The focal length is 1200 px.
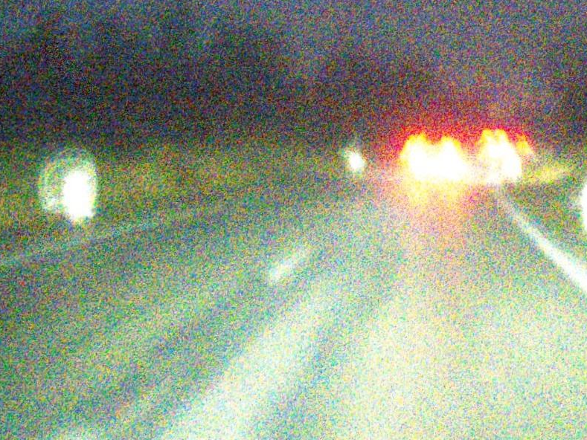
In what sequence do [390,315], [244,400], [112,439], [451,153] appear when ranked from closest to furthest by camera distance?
[112,439] < [244,400] < [390,315] < [451,153]

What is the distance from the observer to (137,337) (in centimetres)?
964

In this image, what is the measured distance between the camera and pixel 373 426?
6611 mm

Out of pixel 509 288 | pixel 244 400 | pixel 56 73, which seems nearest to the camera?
pixel 244 400

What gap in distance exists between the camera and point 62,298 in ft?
39.8

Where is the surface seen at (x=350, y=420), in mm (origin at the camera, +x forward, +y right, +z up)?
(6761, 324, -1061)

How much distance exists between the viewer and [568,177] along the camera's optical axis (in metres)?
21.3

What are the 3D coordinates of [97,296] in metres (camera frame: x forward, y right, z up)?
(12.26, -1.91, -0.71)

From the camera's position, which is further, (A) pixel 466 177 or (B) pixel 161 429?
(A) pixel 466 177

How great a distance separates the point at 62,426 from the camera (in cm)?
669

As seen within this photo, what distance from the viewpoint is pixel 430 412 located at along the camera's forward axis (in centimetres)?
694

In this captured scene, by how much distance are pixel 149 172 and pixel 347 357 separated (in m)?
30.5

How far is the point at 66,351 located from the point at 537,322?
3.98 meters

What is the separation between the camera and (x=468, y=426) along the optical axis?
6.62m

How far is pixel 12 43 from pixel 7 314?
93.6 ft

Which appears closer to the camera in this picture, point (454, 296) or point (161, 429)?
point (161, 429)

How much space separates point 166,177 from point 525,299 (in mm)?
27386

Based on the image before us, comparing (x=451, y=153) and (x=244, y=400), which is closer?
(x=244, y=400)

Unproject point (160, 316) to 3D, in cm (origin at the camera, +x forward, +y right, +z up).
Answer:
(1087, -116, -81)

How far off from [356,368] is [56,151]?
2821 cm

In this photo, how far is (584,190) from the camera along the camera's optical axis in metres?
21.3

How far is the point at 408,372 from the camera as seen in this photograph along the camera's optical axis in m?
8.01

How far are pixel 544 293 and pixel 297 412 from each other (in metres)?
6.17
